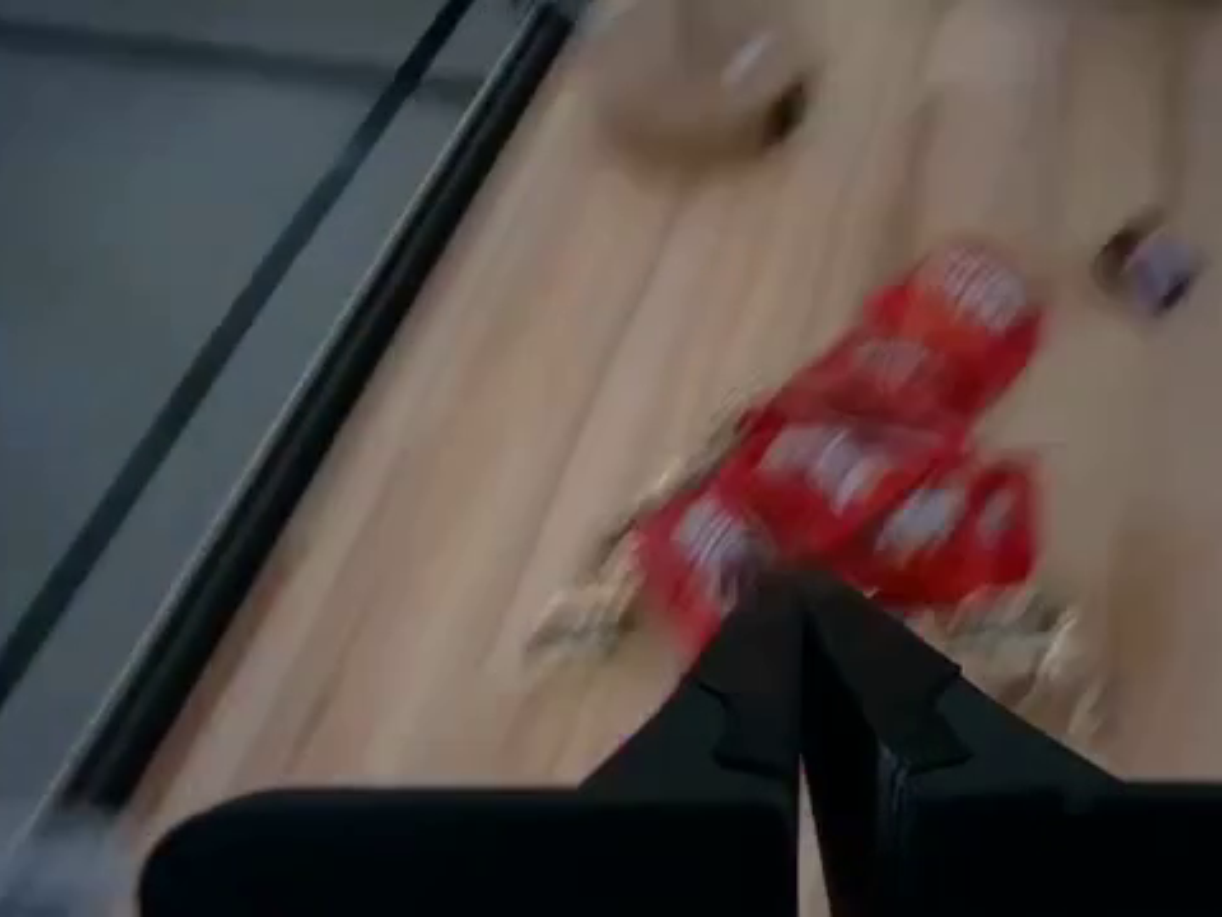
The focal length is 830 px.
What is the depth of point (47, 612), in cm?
139.5
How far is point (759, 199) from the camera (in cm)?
47.6
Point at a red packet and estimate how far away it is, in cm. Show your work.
Pixel: (703, 543)
Edge pixels: (655, 597), (752, 518)
Size in the image = √((752 - 655)² + (597 - 518)²) = 125 px
Actual size ≈ 5.4 cm
Distance from the camera = focal length × actual size / size in the image = 830 × 5.4 / 125 = 35.9 cm
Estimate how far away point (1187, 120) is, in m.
0.463
